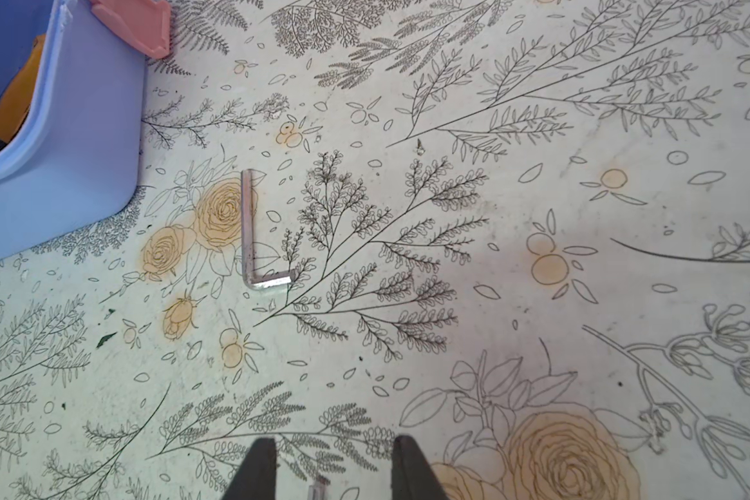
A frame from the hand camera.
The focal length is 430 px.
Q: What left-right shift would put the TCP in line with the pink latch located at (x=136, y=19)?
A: left: 0.13 m
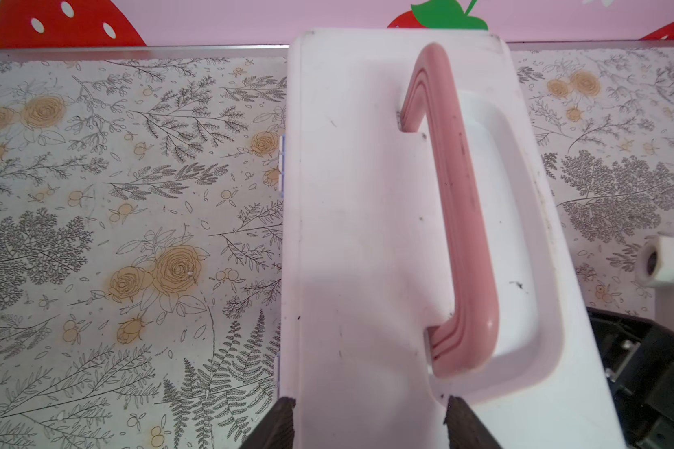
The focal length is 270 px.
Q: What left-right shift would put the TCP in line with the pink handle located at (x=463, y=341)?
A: right: 0.03 m
